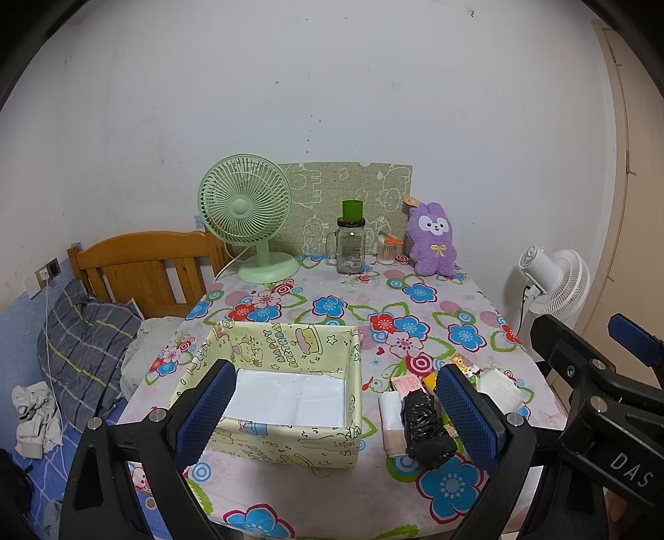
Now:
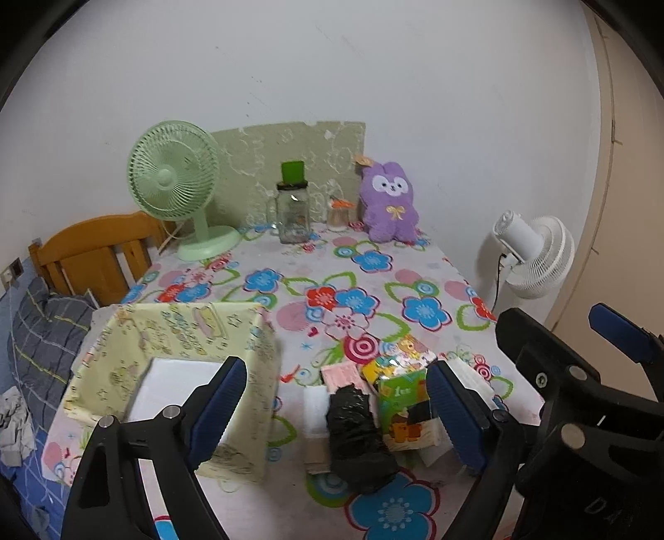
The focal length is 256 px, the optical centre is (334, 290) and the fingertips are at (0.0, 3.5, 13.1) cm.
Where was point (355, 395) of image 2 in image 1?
[424, 396]
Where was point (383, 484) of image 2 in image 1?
[444, 461]
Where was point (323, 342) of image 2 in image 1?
[389, 359]
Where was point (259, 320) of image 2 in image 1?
[358, 339]
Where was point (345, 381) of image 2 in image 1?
[411, 388]
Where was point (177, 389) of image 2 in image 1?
[268, 395]
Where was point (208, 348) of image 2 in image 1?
[301, 361]
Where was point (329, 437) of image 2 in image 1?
[404, 428]
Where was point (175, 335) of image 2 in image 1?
[271, 349]
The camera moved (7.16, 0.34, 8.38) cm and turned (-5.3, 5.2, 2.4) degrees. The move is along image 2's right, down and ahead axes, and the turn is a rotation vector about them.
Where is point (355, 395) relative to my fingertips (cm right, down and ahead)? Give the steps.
Same point in image 1: (424, 396)
Lens distortion: too large to triangulate
Depth by eye ≈ 22.7 cm
Right of the camera ≈ 2.0 cm
Down from the camera ≈ 9.9 cm
From the fingertips = (right, down, depth) - fingertips = (2.0, 9.9, 22.7) - (0.0, 3.5, 13.1) = (2.0, 6.4, 9.6) cm
Between the fingers? no
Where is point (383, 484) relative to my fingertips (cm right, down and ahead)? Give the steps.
Same point in image 1: (444, 461)
Lens distortion: too large to triangulate
Depth by eye ≈ 16.2 cm
Right of the camera ≈ 4.0 cm
Down from the camera ≈ 15.8 cm
From the fingertips = (right, down, depth) - fingertips = (4.0, 15.8, 16.2) - (0.0, 3.5, 13.1) = (4.0, 12.3, 3.1) cm
Between the fingers? no
